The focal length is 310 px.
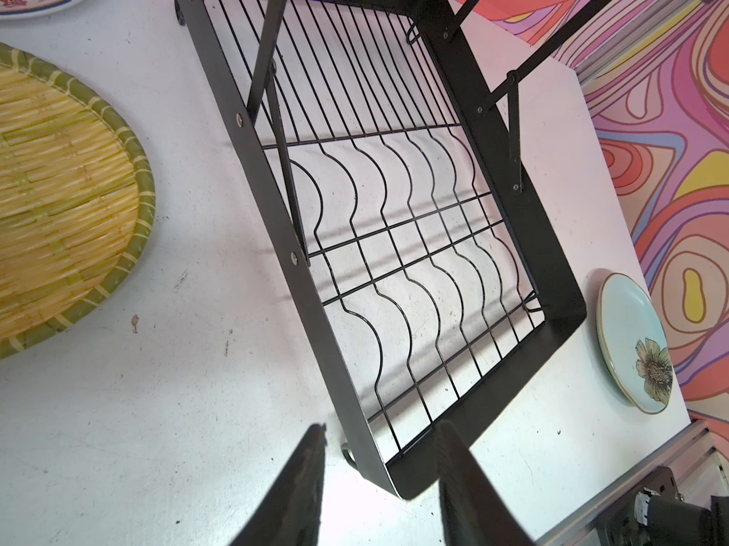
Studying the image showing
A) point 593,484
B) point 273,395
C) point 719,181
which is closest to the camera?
point 273,395

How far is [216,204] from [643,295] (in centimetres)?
65.2

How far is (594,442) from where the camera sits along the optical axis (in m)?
0.378

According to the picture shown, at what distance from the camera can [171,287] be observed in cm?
21.8

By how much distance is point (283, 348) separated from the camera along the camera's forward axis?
240 millimetres

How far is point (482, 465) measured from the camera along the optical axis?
29.4 cm

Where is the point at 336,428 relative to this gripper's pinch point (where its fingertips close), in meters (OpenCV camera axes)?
(-0.025, 0.064, 0.147)

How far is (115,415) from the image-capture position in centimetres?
19.1

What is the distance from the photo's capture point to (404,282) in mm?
289

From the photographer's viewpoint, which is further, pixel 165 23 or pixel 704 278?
pixel 704 278

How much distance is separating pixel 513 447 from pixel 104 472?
0.339 metres

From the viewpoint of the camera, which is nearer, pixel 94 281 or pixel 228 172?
pixel 94 281

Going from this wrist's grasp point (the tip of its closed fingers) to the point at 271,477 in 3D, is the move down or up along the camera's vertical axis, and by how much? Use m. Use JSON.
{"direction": "down", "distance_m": 0.082}

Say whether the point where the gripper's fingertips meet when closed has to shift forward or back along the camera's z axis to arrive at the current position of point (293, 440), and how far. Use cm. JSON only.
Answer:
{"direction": "forward", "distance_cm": 13.3}

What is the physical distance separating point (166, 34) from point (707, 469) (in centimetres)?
92.9

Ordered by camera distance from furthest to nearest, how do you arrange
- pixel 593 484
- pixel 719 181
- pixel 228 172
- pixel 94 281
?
pixel 719 181 → pixel 593 484 → pixel 228 172 → pixel 94 281

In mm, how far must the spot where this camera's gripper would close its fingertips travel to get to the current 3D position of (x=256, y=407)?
156

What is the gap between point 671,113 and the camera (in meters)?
0.569

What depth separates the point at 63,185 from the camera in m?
0.197

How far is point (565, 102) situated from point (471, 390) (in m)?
0.614

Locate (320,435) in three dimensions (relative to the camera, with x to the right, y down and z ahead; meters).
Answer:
(-0.012, 0.044, 0.091)

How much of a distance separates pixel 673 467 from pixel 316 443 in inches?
25.50

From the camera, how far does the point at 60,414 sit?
181 millimetres

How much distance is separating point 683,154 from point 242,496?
2.804 feet

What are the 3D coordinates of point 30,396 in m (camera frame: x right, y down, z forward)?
(-0.181, 0.062, 0.178)

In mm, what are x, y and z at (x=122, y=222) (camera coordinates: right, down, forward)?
(-150, -30, 200)

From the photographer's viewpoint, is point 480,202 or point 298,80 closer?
point 298,80
